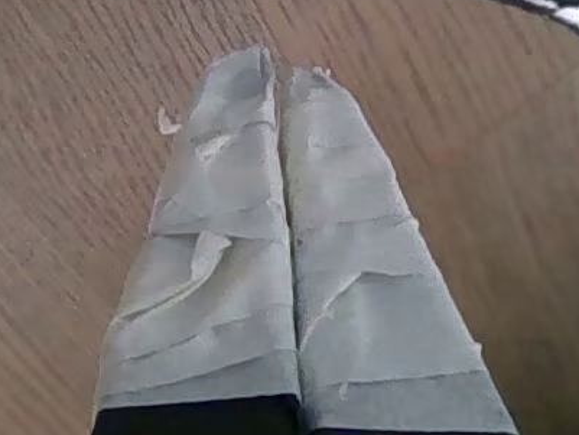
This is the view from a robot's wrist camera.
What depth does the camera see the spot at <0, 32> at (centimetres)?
about 27 centimetres
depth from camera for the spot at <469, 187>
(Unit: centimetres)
about 38 centimetres
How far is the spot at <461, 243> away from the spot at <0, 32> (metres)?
about 0.20 metres
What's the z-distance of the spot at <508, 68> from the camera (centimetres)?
about 36 centimetres
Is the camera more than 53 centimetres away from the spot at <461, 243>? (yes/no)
no
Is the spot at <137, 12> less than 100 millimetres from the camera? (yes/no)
no
